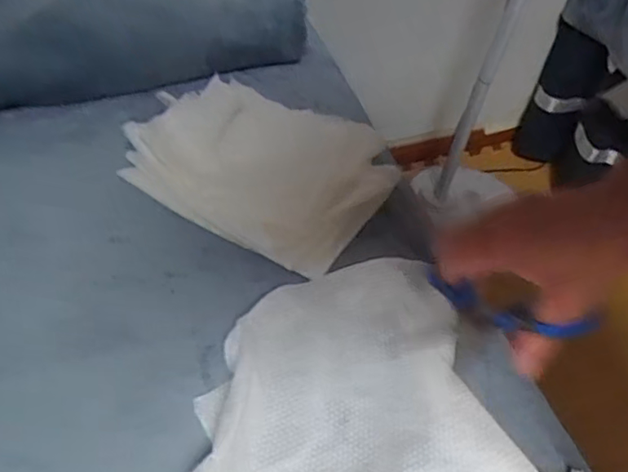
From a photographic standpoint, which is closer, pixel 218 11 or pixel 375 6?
pixel 218 11

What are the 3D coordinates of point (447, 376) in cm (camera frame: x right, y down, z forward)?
(10.9, 11.5, 48.3)

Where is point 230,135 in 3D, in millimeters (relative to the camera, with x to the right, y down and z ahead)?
(-88, -105, 619)

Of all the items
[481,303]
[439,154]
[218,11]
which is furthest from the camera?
[439,154]

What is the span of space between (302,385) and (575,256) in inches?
9.29

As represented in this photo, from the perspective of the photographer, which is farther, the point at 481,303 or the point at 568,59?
the point at 568,59

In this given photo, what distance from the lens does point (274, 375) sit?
0.490 meters

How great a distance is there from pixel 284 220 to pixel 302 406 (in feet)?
0.583

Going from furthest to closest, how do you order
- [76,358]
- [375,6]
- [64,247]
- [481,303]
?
[375,6]
[64,247]
[76,358]
[481,303]

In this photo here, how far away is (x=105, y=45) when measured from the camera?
0.659m

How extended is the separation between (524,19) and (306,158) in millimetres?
856

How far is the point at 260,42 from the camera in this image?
2.349ft

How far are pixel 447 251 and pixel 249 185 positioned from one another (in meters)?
0.252

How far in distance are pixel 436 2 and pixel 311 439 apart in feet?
3.255

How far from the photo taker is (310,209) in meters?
0.575

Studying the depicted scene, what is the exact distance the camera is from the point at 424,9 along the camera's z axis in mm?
1189

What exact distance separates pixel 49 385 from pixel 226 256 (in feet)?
0.623

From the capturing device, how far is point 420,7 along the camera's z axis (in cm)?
116.8

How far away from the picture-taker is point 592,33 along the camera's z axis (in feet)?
4.478

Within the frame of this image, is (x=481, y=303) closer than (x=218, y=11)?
Yes

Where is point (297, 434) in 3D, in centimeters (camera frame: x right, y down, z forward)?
(-1.3, 15.7, 46.8)

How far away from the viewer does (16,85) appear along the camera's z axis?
626 millimetres

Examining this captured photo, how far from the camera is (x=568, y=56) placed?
142.2 cm
